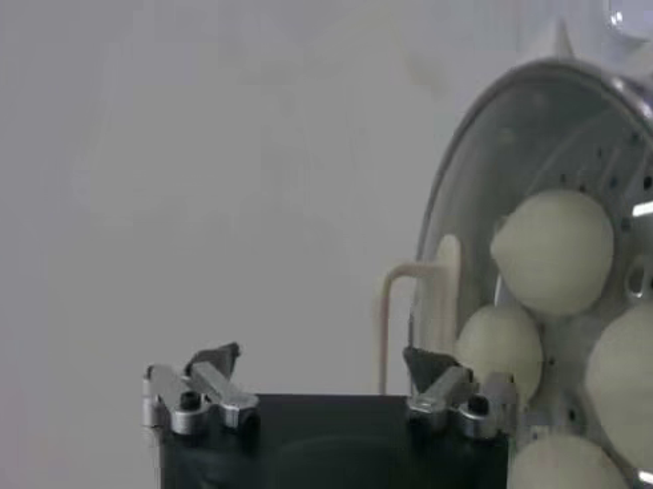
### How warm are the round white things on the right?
Can't tell from a photo.

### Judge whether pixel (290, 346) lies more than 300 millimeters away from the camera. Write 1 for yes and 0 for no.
1

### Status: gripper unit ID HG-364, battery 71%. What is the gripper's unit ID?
HG-364

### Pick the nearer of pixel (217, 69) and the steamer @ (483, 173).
The steamer @ (483, 173).

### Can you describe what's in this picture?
A robot gripper is at the bottom of the view over a plain pale surface, with several round, whitish bun-like items in a perforated metal container with a light-coloured handle on the right.

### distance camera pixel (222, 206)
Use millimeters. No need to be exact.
About 595 millimeters.

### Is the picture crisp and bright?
No, it looks rather dim and slightly soft, with a few bright reflections on the metal.

